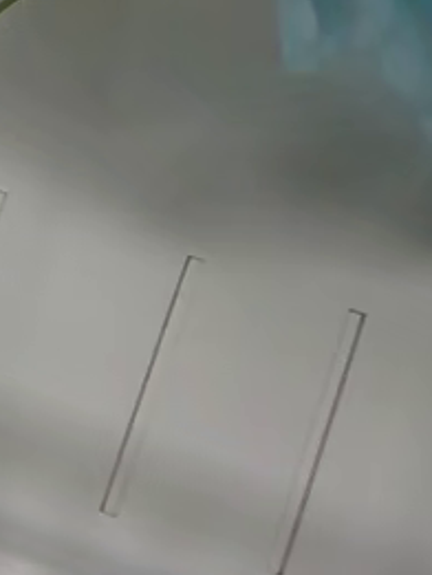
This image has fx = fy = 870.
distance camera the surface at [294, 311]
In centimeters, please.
About 24.5 cm

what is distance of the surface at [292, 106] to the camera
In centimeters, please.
About 24.8 cm

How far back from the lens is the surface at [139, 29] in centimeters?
About 25.0 cm

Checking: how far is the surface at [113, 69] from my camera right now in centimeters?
About 25.0 cm

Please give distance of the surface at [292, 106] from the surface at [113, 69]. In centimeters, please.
About 5.3 cm

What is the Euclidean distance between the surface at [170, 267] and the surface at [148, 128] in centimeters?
About 4.1 cm

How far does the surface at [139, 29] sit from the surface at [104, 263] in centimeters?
About 7.0 cm

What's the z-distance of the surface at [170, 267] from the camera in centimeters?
About 24.6 cm

